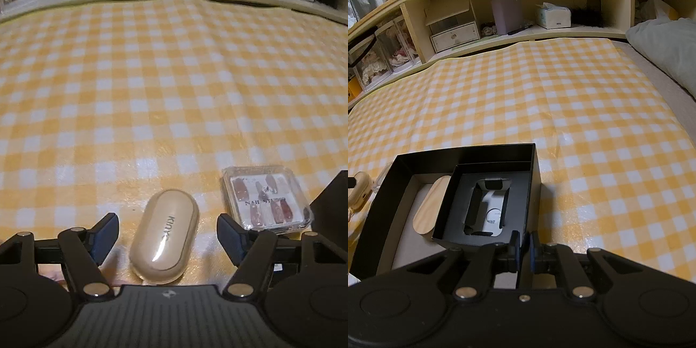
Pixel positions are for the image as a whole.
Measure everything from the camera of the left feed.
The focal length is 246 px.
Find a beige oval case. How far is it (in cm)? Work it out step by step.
Pixel: (165, 235)
Opposite edges: (137, 228), (193, 244)
Span in the image = √((193 − 137)² + (244 − 228)²) = 58 px
True span ≈ 4.1 cm
Depth = focal length × true span ÷ span in the image = 246 × 4.1 ÷ 58 = 17.4 cm
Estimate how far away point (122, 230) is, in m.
0.195
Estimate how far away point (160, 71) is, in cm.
30.1
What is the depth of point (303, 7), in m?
0.469
